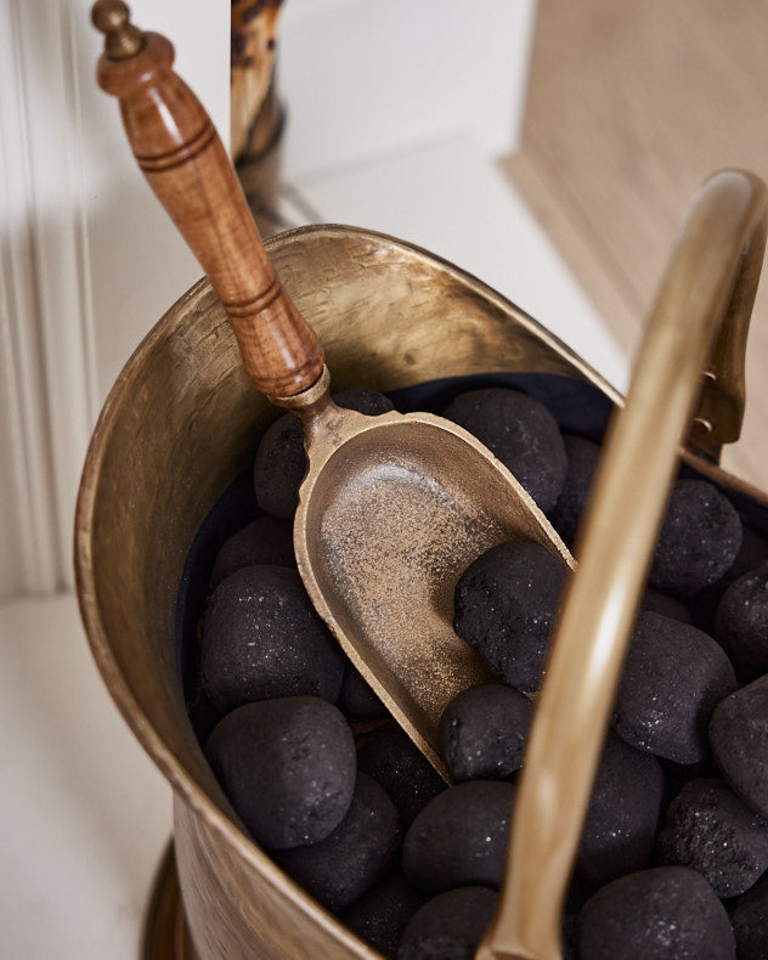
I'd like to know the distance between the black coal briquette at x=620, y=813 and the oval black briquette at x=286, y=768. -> Just about 121 mm.
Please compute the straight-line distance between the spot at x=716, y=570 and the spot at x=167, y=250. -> Around 264 mm, point to point.
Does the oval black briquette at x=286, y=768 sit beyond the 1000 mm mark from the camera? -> Nope
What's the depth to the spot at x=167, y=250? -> Roughly 723 mm from the viewpoint.
